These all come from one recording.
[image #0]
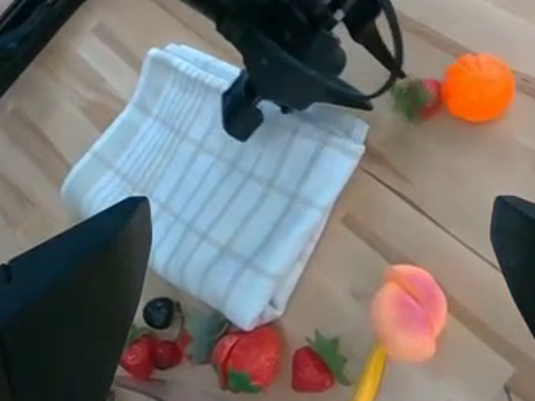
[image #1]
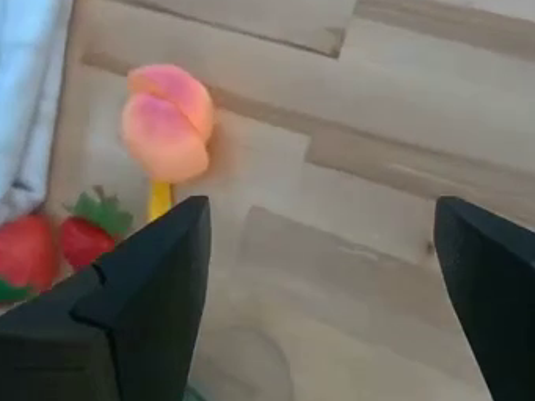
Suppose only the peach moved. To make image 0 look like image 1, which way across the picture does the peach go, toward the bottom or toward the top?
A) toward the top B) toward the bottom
A)
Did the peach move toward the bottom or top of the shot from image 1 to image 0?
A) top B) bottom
B)
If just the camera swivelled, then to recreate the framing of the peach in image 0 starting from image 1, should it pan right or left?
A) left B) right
A)
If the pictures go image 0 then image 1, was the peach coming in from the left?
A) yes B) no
B)
